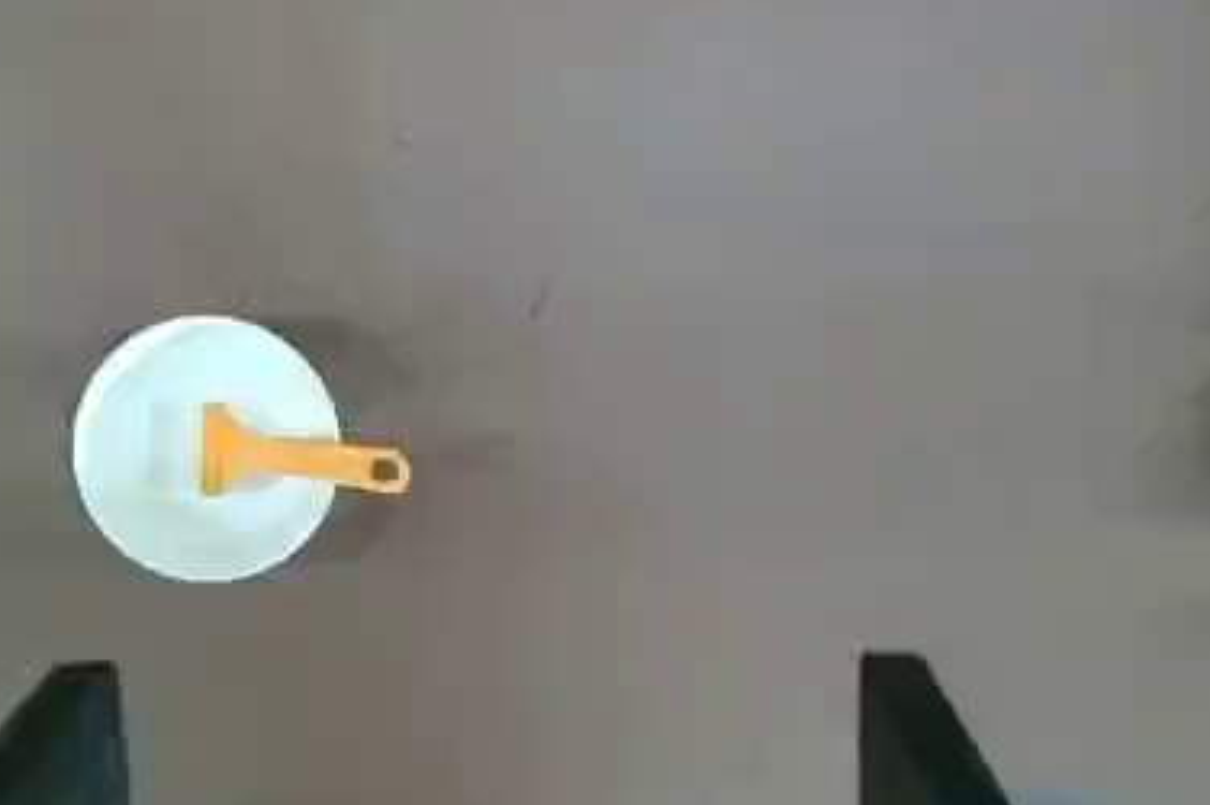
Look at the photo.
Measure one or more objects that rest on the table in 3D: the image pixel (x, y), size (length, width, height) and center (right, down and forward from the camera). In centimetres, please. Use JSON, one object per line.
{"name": "white plate", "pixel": [136, 420], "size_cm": [11.6, 11.3, 4.2], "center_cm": [-18.4, 1.9, 58.2]}

